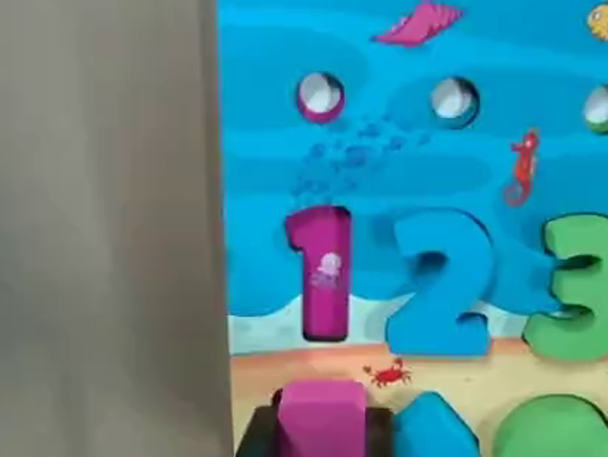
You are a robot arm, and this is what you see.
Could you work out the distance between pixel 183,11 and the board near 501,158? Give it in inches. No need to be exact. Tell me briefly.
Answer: Going straight from pixel 183,11 to the board near 501,158 covers 3 in.
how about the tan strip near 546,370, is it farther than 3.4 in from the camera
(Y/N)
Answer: Y.
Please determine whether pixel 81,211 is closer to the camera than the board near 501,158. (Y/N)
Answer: N.
